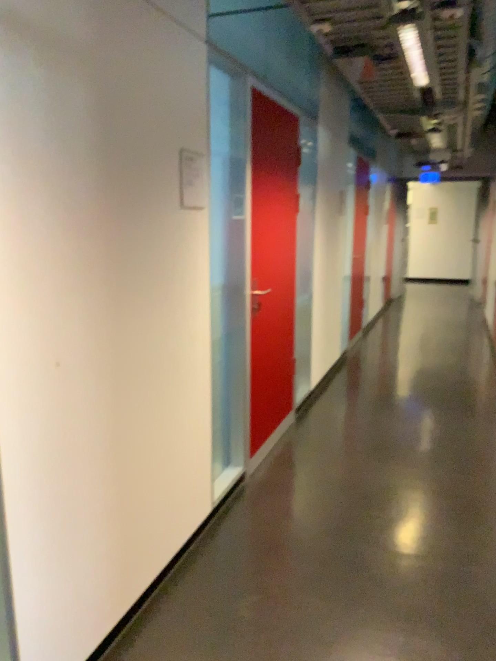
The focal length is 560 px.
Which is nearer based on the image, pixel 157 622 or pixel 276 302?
pixel 157 622

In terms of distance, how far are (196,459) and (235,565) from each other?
1.53 feet

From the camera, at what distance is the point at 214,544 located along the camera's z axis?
2.50 metres

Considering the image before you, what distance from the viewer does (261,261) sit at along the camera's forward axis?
3.07 meters

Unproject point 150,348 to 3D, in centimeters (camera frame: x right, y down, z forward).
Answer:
(-34, 9, 196)

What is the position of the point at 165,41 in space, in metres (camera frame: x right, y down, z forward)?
(-0.30, -1.04, 2.06)

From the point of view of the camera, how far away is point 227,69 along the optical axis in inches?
110

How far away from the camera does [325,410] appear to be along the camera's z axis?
440 centimetres

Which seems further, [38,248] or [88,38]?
[88,38]

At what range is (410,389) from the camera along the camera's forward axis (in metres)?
4.80

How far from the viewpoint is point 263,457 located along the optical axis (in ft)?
11.1

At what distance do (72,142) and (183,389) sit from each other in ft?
3.64

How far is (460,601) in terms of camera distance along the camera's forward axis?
84.4 inches

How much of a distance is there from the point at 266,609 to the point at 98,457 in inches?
35.5

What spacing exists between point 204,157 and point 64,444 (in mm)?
1317

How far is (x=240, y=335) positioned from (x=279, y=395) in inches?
19.3

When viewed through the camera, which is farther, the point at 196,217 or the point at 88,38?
the point at 196,217

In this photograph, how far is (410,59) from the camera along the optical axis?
112 inches

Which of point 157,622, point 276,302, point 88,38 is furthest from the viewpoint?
point 276,302

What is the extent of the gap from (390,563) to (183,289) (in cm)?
145

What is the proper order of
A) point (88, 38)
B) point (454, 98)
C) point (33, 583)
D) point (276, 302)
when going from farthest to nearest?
point (454, 98)
point (276, 302)
point (88, 38)
point (33, 583)

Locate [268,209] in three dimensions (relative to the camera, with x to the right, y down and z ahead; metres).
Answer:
(0.12, -0.63, 3.10)

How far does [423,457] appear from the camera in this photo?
3439mm
